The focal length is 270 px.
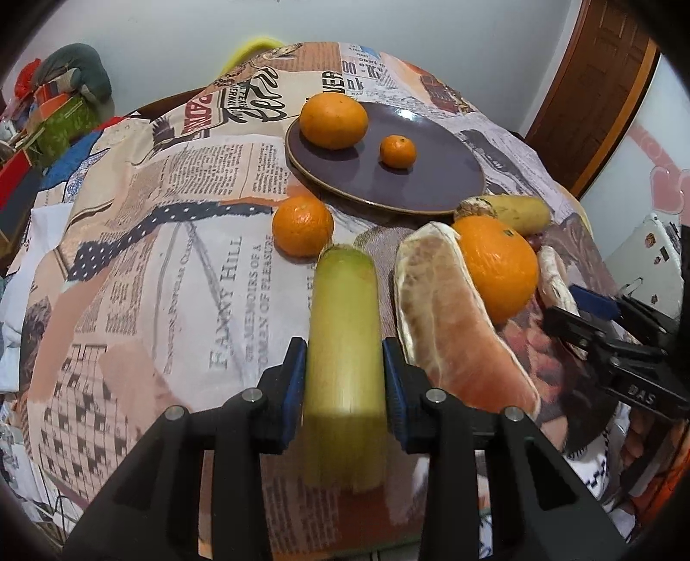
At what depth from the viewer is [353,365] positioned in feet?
0.330

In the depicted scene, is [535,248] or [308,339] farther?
[535,248]

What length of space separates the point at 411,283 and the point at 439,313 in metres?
0.024

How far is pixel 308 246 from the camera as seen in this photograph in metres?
0.149

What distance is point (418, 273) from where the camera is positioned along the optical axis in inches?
5.13

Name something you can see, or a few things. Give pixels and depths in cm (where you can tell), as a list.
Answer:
- wooden door [603, 86]
- pomelo segment [448, 319]: 11.1 cm
- large orange [496, 265]: 11.6 cm
- purple plate [435, 172]: 23.1 cm
- newspaper-print cloth [173, 259]: 13.5 cm
- small tangerine [397, 151]: 20.9 cm

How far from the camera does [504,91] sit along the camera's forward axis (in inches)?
54.01

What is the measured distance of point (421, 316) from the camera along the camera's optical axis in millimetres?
123

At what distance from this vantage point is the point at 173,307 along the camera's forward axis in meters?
0.121

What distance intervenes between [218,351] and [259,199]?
0.368ft

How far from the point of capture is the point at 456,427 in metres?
0.062

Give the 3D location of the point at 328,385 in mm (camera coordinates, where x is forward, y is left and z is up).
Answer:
(96, 7, -41)

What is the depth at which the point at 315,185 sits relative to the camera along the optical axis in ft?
0.647

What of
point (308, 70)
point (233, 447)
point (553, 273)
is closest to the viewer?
point (233, 447)

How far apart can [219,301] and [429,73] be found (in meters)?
0.733

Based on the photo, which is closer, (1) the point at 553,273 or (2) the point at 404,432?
(2) the point at 404,432

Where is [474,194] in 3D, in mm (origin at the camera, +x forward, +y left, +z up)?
(207, -113, 74)

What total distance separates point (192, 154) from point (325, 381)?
0.223 m
